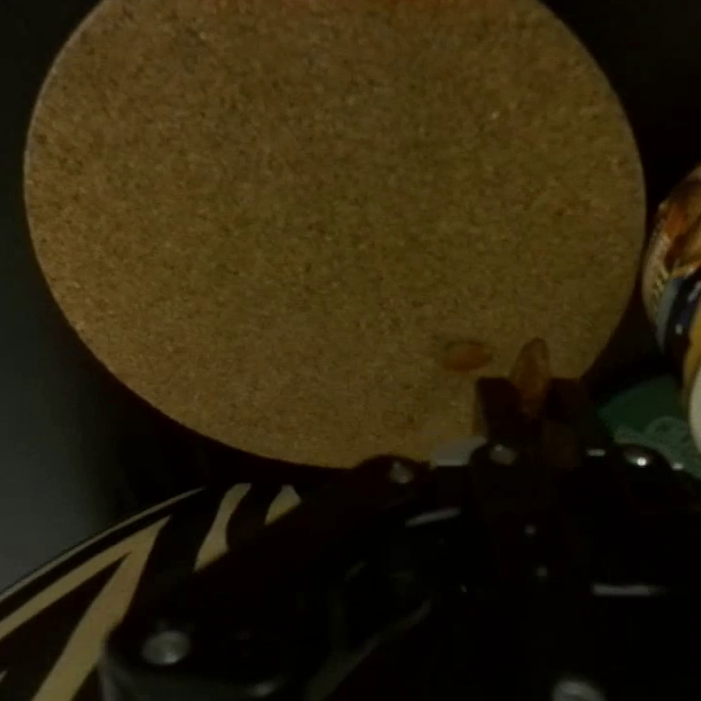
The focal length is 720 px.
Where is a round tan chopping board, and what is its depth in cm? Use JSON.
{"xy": [335, 175], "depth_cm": 19.5}
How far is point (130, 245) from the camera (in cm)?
21.1
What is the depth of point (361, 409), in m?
0.252
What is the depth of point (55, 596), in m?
0.206
